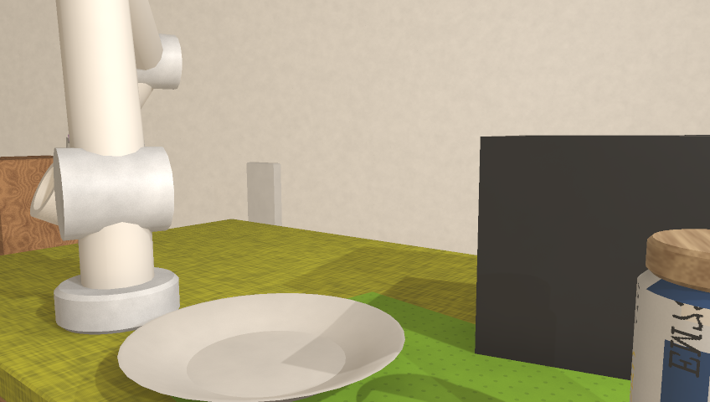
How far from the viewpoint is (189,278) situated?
0.645 metres

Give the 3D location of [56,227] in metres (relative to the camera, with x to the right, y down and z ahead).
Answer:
(-1.097, 0.097, 1.955)

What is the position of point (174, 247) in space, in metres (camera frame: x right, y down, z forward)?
(-0.279, 0.072, 0.823)

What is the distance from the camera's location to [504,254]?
40.1 cm

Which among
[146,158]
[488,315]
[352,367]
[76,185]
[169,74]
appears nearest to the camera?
[352,367]

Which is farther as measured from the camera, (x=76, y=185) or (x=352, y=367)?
(x=76, y=185)

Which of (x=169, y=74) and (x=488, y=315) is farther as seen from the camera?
(x=169, y=74)

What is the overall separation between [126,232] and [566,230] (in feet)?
1.221

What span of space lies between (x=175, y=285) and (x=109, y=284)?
59 millimetres

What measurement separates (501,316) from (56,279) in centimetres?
53.0

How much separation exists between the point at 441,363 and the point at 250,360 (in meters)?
0.144

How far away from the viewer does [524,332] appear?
0.401 metres

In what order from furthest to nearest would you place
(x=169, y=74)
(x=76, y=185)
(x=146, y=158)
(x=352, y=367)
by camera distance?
(x=169, y=74) → (x=146, y=158) → (x=76, y=185) → (x=352, y=367)

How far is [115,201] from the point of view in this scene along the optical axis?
465 millimetres

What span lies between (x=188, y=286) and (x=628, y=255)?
457 millimetres

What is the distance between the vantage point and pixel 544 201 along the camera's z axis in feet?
1.260

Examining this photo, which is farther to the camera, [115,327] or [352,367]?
[115,327]

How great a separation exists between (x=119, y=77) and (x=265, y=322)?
26.1 cm

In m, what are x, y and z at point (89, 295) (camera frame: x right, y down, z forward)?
(-0.231, 0.082, 0.462)

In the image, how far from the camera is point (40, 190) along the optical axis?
0.848 m

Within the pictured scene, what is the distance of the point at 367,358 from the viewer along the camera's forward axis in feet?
1.263

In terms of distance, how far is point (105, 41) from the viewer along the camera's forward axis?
485 mm

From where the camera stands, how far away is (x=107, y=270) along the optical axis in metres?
0.478
